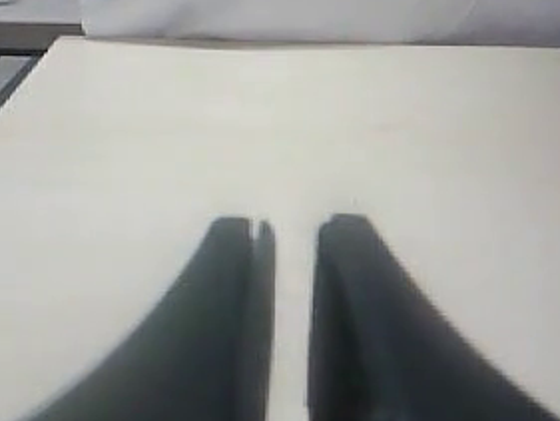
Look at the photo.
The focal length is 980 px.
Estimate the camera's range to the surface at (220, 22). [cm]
74.1 cm
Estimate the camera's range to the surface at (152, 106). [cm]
67.2 cm
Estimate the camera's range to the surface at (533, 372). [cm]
44.1 cm
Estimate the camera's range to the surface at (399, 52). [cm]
71.8 cm
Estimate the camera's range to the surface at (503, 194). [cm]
55.4 cm
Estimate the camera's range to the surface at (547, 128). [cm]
61.0 cm
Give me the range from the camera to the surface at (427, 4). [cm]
71.1 cm
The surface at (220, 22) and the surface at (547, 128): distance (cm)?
26.7 cm
